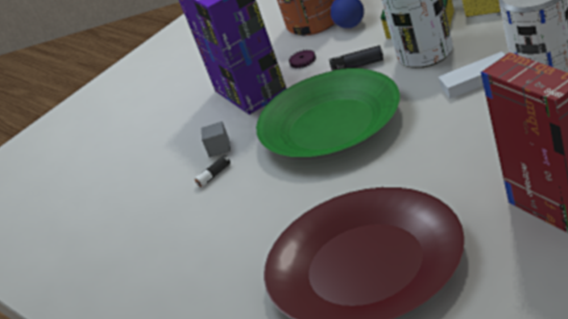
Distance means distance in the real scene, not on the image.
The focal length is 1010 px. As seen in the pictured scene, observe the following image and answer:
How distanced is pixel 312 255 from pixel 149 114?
1.467 ft

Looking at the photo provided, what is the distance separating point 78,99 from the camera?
4.972 ft

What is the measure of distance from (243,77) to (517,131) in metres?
0.448

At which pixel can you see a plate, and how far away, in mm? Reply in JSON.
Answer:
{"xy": [364, 257], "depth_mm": 1038}

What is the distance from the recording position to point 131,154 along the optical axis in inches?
52.86

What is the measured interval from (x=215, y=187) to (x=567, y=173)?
0.451 m

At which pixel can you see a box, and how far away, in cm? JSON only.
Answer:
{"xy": [231, 38], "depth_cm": 127.5}

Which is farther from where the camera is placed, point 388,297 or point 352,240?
point 352,240

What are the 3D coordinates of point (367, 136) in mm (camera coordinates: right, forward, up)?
(96, 1174, 27)

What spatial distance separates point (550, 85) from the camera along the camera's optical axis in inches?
35.67

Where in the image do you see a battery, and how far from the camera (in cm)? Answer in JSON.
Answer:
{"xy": [357, 58], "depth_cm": 133.6}

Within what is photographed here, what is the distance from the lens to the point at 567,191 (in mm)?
948

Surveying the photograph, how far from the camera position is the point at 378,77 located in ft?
4.176

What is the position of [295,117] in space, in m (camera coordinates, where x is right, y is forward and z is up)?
(0.015, 1.286, 0.053)

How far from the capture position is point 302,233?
1.083 metres

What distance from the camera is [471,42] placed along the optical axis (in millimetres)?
1316

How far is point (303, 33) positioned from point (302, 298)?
1.804 ft

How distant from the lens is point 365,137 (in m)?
1.172
